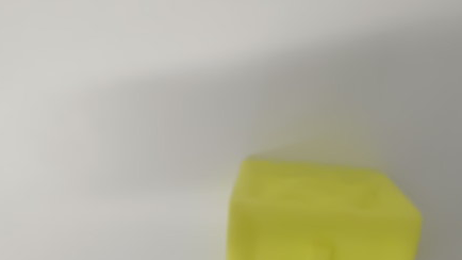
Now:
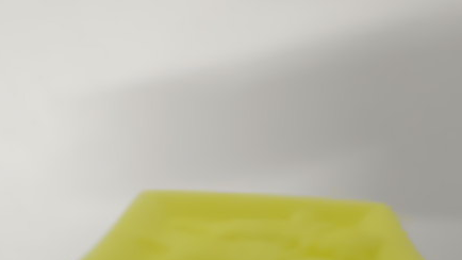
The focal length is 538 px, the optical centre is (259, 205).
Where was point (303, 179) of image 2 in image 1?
hidden
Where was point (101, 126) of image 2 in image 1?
[145, 154]
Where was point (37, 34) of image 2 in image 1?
[85, 60]
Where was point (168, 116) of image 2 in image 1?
[215, 146]
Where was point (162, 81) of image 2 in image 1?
[210, 111]
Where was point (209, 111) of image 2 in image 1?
[256, 142]
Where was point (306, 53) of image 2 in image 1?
[359, 88]
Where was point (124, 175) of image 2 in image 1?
[166, 204]
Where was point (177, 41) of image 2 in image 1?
[228, 71]
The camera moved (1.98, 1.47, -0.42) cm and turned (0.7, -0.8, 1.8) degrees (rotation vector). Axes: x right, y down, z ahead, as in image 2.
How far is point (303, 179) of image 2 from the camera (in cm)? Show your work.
Same point in image 1: hidden, so can't triangulate
Depth by eye ≈ 21.0 cm
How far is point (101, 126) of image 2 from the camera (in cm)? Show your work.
Same point in image 1: (145, 154)
Lens distortion: small
Without the rotation = (145, 154) rotated by (-0.7, 0.8, -1.8) degrees = (152, 164)
Parallax in x = 152 - 101 = 51 px
Pixels from centre = 152 - 259 = -107 px
Depth = (focal length · move right - pixels from centre · move ahead) / parallax = (538 · 1.98 - (-107) · (-0.42)) / 51 = (1065.24 - 44.94) / 51 = 1020.3 / 51 = 20.0 cm
